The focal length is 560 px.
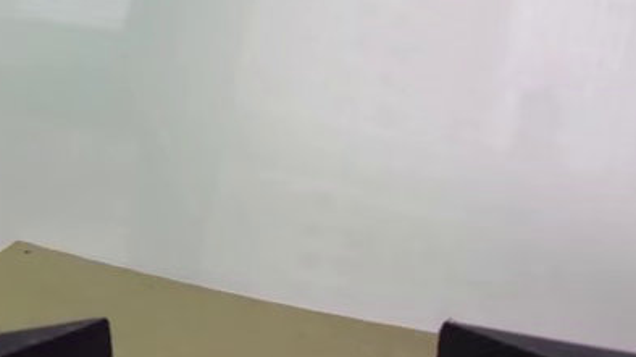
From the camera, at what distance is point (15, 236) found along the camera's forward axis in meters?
0.544

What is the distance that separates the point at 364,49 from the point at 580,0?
267 mm

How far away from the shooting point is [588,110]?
587mm

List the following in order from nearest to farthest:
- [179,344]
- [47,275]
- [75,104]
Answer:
[179,344]
[47,275]
[75,104]

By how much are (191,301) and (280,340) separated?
0.098 meters

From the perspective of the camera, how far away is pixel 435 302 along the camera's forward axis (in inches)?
23.54

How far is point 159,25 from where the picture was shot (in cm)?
53.0

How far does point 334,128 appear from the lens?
56.2 cm

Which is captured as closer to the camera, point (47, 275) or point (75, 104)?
point (47, 275)

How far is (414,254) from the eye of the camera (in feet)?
1.930

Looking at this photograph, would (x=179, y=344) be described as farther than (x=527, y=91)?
No

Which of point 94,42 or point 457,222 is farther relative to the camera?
point 457,222

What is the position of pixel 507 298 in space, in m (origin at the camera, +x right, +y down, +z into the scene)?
(0.219, 0.136, 0.607)

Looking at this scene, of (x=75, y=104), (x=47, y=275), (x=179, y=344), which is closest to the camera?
(x=179, y=344)

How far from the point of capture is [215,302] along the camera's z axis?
535mm

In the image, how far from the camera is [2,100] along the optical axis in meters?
0.524

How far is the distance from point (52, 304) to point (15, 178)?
0.184 meters

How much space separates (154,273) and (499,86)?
1.368 ft

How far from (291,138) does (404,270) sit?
7.30 inches

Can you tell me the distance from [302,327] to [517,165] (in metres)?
0.288

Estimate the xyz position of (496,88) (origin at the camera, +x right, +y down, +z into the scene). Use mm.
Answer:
(191, -97, 572)

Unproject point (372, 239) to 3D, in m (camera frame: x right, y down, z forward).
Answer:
(0.057, 0.064, 0.582)

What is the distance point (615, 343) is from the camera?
0.632 meters
